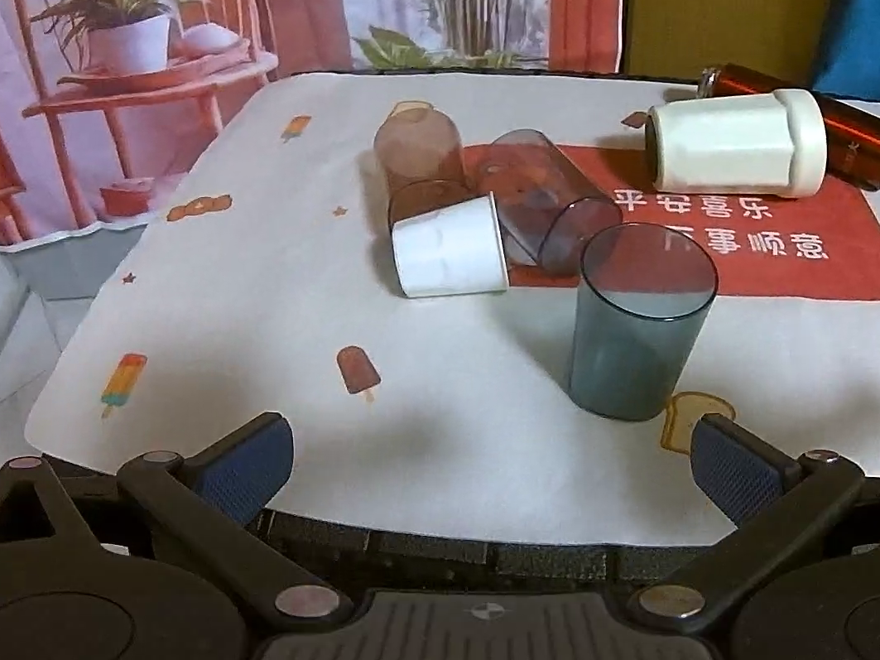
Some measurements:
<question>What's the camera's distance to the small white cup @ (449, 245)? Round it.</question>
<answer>37 centimeters</answer>
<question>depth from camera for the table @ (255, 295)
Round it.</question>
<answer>41 centimeters</answer>
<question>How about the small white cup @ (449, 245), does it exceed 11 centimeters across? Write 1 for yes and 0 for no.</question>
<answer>0</answer>
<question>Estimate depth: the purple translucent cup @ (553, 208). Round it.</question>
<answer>38 centimeters</answer>
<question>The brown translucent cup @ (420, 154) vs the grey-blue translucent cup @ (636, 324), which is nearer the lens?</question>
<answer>the grey-blue translucent cup</answer>
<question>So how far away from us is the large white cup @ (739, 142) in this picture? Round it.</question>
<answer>43 centimeters</answer>
